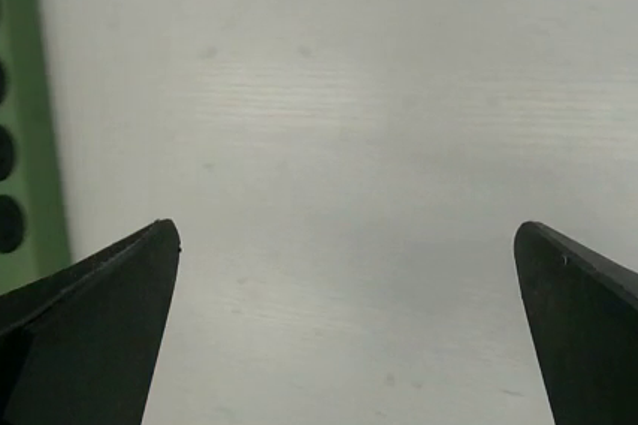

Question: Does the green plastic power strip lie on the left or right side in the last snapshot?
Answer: left

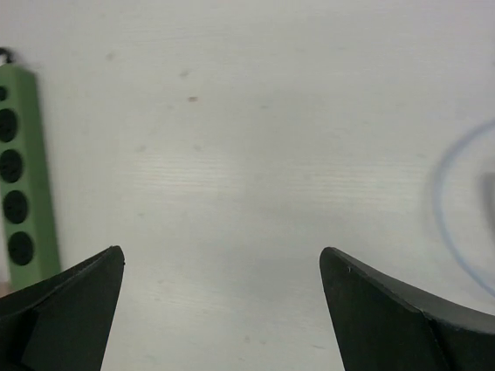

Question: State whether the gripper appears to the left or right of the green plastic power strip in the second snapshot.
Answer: right

